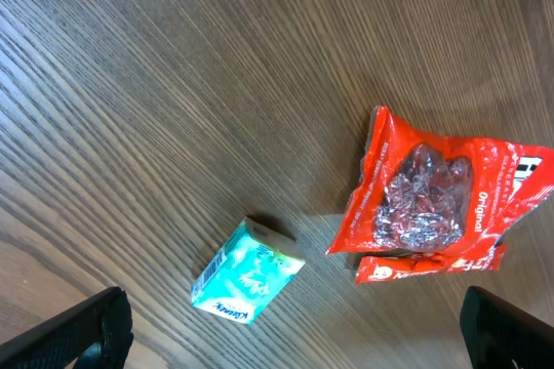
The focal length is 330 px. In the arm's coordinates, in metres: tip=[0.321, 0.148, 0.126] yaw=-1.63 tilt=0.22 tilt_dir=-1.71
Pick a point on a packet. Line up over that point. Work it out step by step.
Packet: at (448, 189)
Going straight down, the gripper lands at: (247, 141)
Gap right in the image ≈ 0.132 m
Gap up in the image ≈ -0.031 m
Image right, in the arm's axes = (cos(yaw), sin(yaw)) = (cos(-1.63), sin(-1.63)) = (-0.059, -0.998)
Image up, in the arm's axes = (-sin(yaw), cos(yaw)) = (0.998, -0.059)
Move = gap right × image right + gap up × image up = 0.132 × (-0.059, -0.998) + (-0.031) × (0.998, -0.059) = (-0.039, -0.130) m
Target = tip + move = (0.321, 0.148) + (-0.039, -0.130) = (0.282, 0.018) m
Distance to move = √((-0.039)² + (-0.130)²) = 0.136 m
Lined up before the move (within 0.02 m)? 0.136 ≥ 0.02, so no
